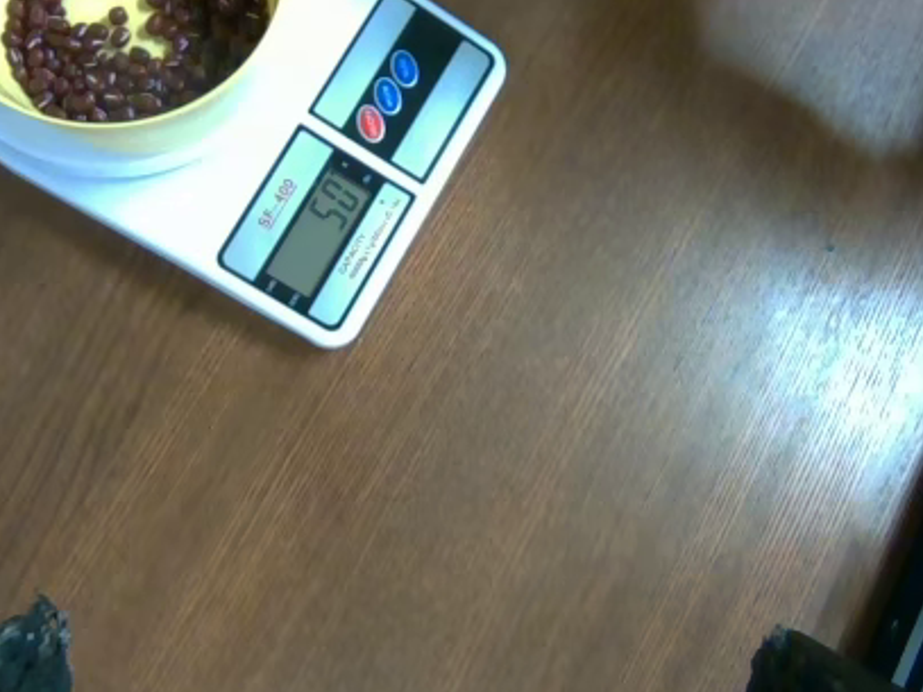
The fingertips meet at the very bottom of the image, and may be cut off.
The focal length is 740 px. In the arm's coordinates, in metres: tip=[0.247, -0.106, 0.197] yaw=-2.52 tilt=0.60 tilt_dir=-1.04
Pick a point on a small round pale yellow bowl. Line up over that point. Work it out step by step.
Small round pale yellow bowl: pixel (139, 148)
Where the gripper would land: (387, 558)
Error right in the picture: about -0.092 m
Error up in the picture: about 0.147 m
Picture right, in the arm's axes = (cos(yaw), sin(yaw)) = (cos(-2.52), sin(-2.52)) = (-0.813, -0.582)
Picture up, in the arm's axes = (-sin(yaw), cos(yaw)) = (0.582, -0.813)
Move = error right * picture right + error up * picture up = -0.092 * (-0.813, -0.582) + 0.147 * (0.582, -0.813) = (0.160, -0.066) m
Target = tip + move = (0.247, -0.106) + (0.160, -0.066) = (0.407, -0.172) m
Length of the move = sqrt(0.160^2 + (-0.066)^2) = 0.173 m
Lined up before moving (within 0.02 m)? 0.173 >= 0.02, so no
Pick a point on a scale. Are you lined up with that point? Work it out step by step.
Scale: pixel (291, 216)
Where the gripper would land: (387, 558)
Error right in the picture: about -0.041 m
Error up in the picture: about 0.137 m
Picture right, in the arm's axes = (cos(yaw), sin(yaw)) = (cos(-2.52), sin(-2.52)) = (-0.813, -0.582)
Picture up, in the arm's axes = (-sin(yaw), cos(yaw)) = (0.582, -0.813)
Move = error right * picture right + error up * picture up = -0.041 * (-0.813, -0.582) + 0.137 * (0.582, -0.813) = (0.113, -0.088) m
Target = tip + move = (0.247, -0.106) + (0.113, -0.088) = (0.360, -0.194) m
Length of the move = sqrt(0.113^2 + (-0.088)^2) = 0.143 m
Lined up (within 0.02 m)? 0.143 >= 0.02, so no
